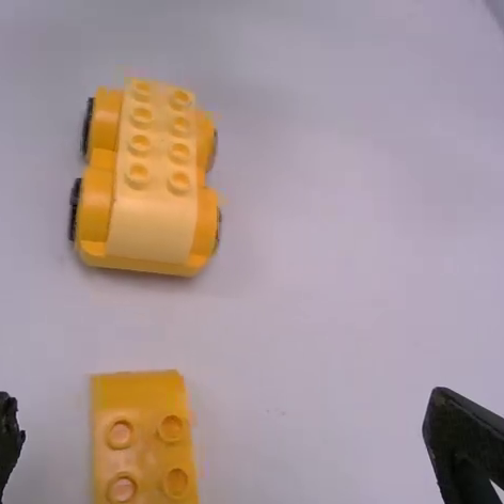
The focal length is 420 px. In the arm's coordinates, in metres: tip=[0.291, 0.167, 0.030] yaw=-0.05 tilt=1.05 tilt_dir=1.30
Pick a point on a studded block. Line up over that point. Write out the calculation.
Studded block: pixel (144, 442)
Where the gripper would land: (169, 445)
Gap right in the picture ≈ -0.007 m
Gap up in the picture ≈ 0.001 m
Picture right, in the arm's axes = (cos(yaw), sin(yaw)) = (cos(-0.05), sin(-0.05)) = (0.999, -0.050)
Picture up, in the arm's axes = (-sin(yaw), cos(yaw)) = (0.050, 0.999)
Move = gap right × picture right + gap up × picture up = -0.007 × (0.999, -0.050) + 0.001 × (0.050, 0.999) = (-0.007, 0.001) m
Target = tip + move = (0.291, 0.167) + (-0.007, 0.001) = (0.284, 0.168) m
Length of the move = √((-0.007)² + 0.001²) = 0.007 m
Already lined up (within 0.02 m)? 0.007 < 0.02, so yes
